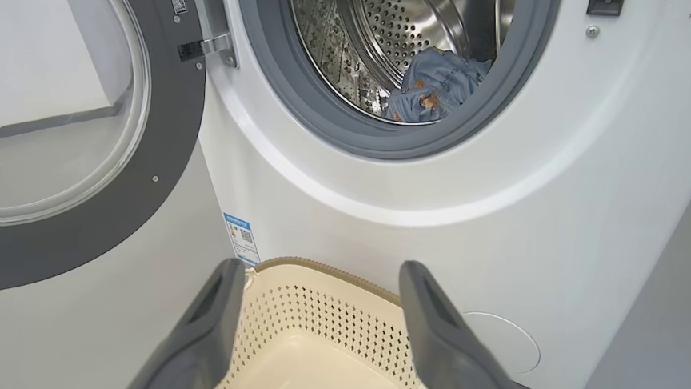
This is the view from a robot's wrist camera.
How far from the camera would you say the spot at pixel 525,363 is? Answer in inches. No need to be exact. Leave out the unit.

19

How long would a straight line from the spot at pixel 480,73 to the spot at pixel 248,54 be? Answer in inches. No need to be exact. Leave out the unit.

11

Judging from the image, how far is the spot at pixel 17,114 from the spot at pixel 594,16? Answer in inches. No need to be exact. Leave out the unit.

19

Find the depth of the spot at pixel 248,54. Answer in inches. No need to be exact. Leave out the unit.

18

I'd like the distance from the camera to the spot at pixel 289,348. Answer in inches. No need to be exact. Leave out the unit.

23

Depth of the spot at pixel 480,73 from the viewer? Answer in inches. No need to be exact. Leave out the unit.

20

